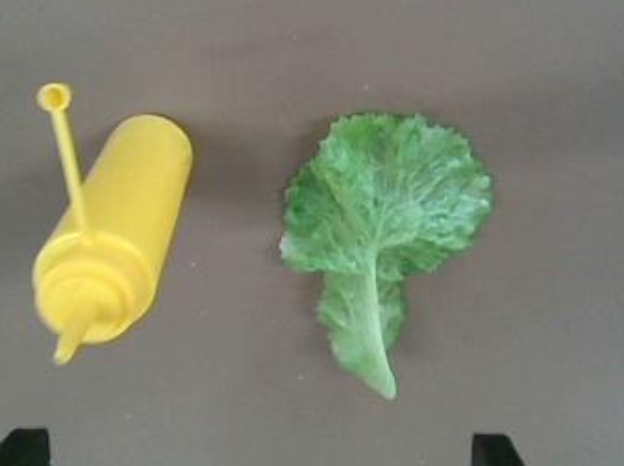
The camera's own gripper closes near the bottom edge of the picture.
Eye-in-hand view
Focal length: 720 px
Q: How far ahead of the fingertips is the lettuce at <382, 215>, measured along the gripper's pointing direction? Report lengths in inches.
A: Around 9.7in forward.
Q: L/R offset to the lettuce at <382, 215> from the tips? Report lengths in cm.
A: About 5.1cm right, I think.
